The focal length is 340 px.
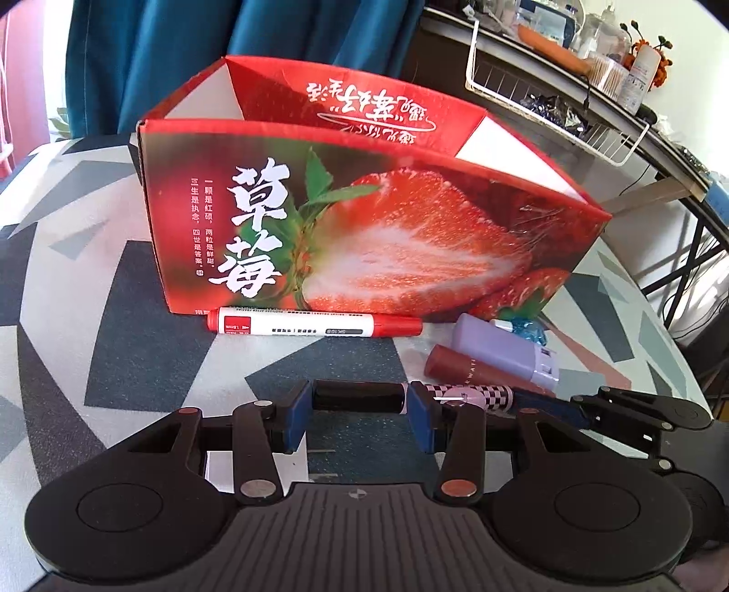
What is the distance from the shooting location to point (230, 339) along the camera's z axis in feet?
0.659

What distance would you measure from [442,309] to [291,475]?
0.152 metres

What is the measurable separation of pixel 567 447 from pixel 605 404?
125 millimetres

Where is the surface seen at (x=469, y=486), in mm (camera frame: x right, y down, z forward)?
(23, 36, 60)

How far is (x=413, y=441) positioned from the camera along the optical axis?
0.188 m

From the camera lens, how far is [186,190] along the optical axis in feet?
0.454

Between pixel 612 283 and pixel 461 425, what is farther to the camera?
pixel 612 283

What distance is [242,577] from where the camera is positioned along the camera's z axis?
3.7 cm

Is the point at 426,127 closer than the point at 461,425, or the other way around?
the point at 461,425

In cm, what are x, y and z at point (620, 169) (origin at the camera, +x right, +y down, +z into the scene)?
(91.9, -48.4, 85.0)

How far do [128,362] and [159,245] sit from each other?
0.244 feet

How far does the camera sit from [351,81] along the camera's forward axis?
0.292 m

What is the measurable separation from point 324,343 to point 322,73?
0.871 feet

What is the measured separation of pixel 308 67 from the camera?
0.898 feet

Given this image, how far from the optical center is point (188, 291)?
0.612 ft

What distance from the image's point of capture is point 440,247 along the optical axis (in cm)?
19.4

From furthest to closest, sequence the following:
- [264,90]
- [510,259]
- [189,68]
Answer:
[189,68] > [264,90] > [510,259]

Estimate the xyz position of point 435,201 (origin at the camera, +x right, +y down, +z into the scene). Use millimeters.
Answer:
(40, -55, 168)

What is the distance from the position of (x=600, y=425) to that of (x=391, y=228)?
171mm

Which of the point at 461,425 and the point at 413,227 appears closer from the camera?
the point at 461,425

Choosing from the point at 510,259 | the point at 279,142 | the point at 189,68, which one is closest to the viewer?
the point at 279,142

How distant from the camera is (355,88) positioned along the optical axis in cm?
29.8

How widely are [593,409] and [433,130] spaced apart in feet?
1.070
